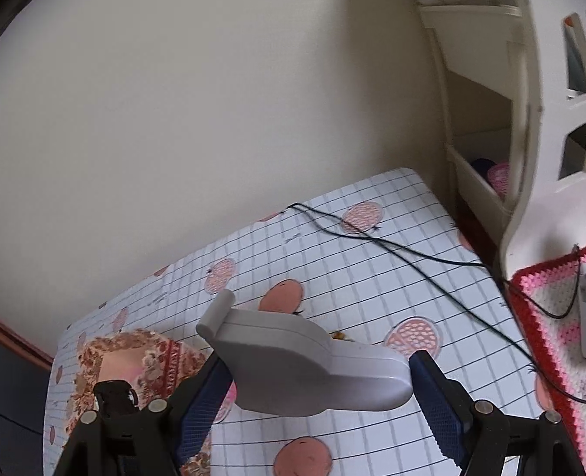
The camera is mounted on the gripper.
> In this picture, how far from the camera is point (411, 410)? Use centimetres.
19.9
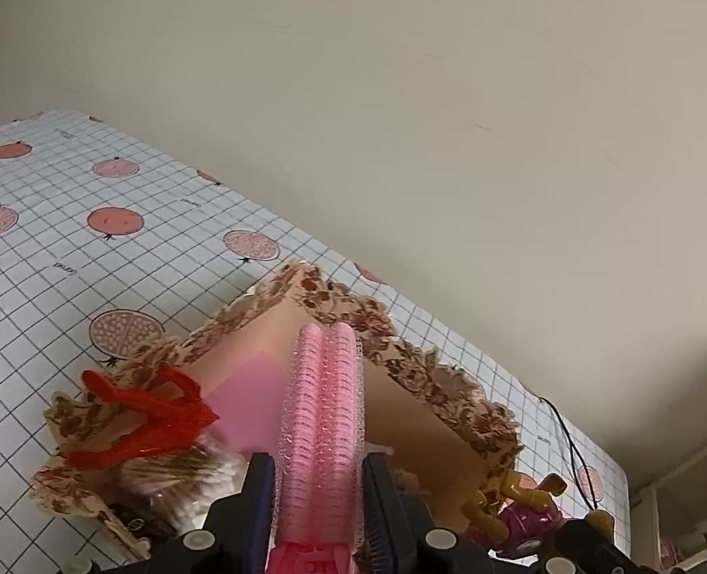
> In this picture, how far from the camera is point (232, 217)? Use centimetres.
52.8
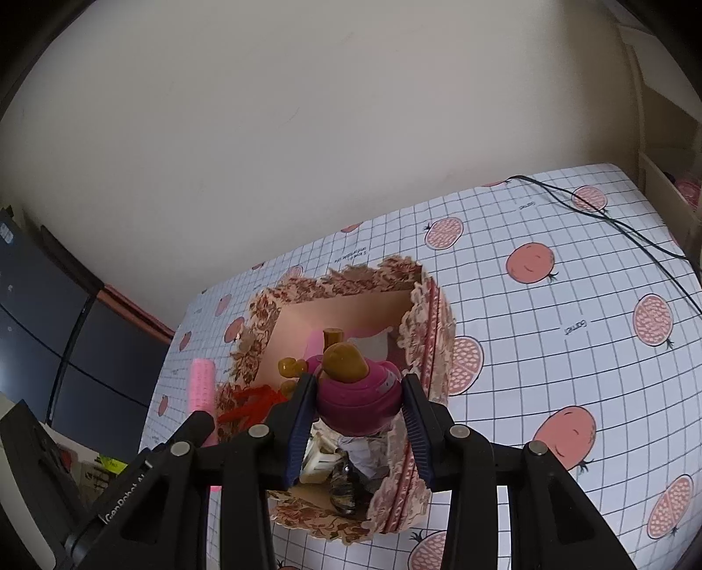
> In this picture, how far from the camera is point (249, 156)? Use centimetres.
45.3
